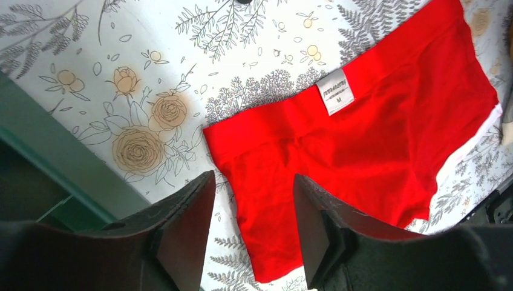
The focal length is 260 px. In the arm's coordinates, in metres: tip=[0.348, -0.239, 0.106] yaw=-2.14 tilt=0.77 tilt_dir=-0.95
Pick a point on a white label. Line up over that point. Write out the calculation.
White label: pixel (337, 95)
Spot straight below the gripper: (222, 154)
Offset right in the picture ≈ 0.116 m
Offset up in the picture ≈ 0.051 m
Picture right, in the arm's axes = (cos(yaw), sin(yaw)) = (cos(-2.14), sin(-2.14)) = (-0.539, -0.842)
Picture up, in the arm's axes = (-sin(yaw), cos(yaw)) = (0.842, -0.539)
Move = offset right · picture right + offset up · picture up = 0.116 · (-0.539, -0.842) + 0.051 · (0.842, -0.539) = (-0.020, -0.125) m
New position = tip + move = (0.348, -0.239) + (-0.020, -0.125) = (0.328, -0.364) m
Distance to move = √((-0.020)² + (-0.125)²) = 0.127 m
Lined up before moving (within 0.02 m)? 0.127 ≥ 0.02, so no
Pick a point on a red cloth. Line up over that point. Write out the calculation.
Red cloth: pixel (372, 151)
Spot straight below the gripper: (222, 154)
Offset right in the picture ≈ 0.152 m
Offset up in the picture ≈ -0.004 m
Picture right, in the arm's axes = (cos(yaw), sin(yaw)) = (cos(-2.14), sin(-2.14)) = (-0.539, -0.842)
Picture up, in the arm's axes = (-sin(yaw), cos(yaw)) = (0.842, -0.539)
Move = offset right · picture right + offset up · picture up = 0.152 · (-0.539, -0.842) + (-0.004) · (0.842, -0.539) = (-0.085, -0.126) m
New position = tip + move = (0.348, -0.239) + (-0.085, -0.126) = (0.263, -0.365) m
Distance to move = √((-0.085)² + (-0.126)²) = 0.152 m
Lined up before moving (within 0.02 m)? 0.152 ≥ 0.02, so no
